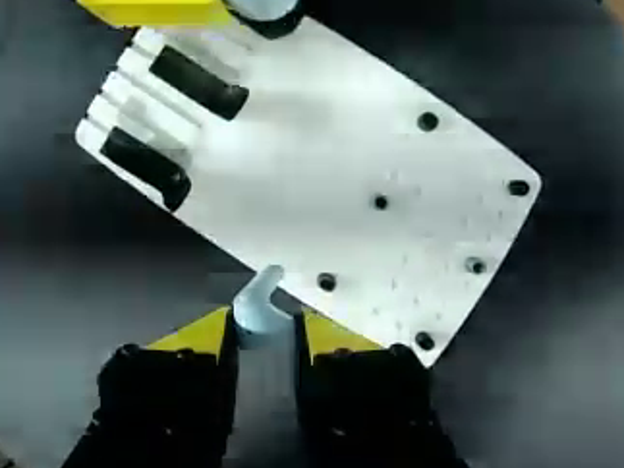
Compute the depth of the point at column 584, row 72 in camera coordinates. 25.9 cm
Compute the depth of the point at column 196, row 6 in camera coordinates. 9.0 cm
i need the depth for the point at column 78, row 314 26.8 cm
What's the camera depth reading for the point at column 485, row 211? 26.1 cm
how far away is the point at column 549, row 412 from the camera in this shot 29.3 cm
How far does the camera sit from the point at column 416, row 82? 25.7 cm
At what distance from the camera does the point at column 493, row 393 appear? 28.7 cm
